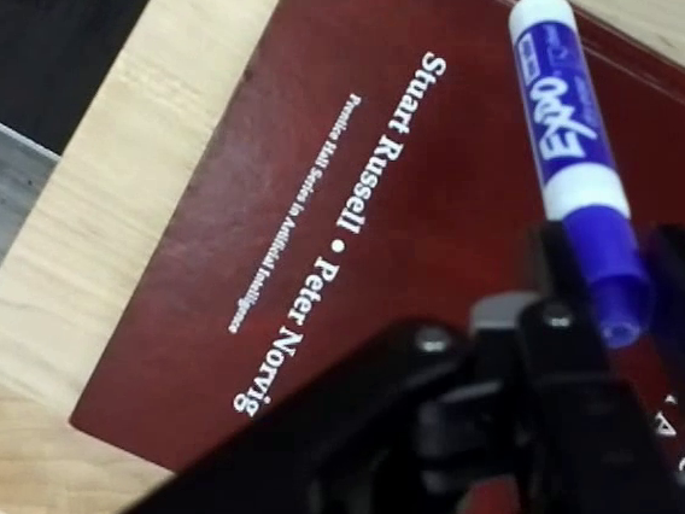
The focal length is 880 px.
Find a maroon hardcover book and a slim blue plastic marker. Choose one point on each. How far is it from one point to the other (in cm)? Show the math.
Maroon hardcover book: at (357, 212), depth ≈ 28.7 cm
Slim blue plastic marker: at (583, 194), depth ≈ 17.8 cm
Offset across the image ≈ 5.7 cm
Depth offset = 28.7 − 17.8 = 10.9 cm
Total distance = √(offset across the image² + depth offset²) = √(5.7² + 10.9²) = 12.3 cm
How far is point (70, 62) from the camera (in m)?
1.139
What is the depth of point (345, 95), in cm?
28.2
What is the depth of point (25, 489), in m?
0.324
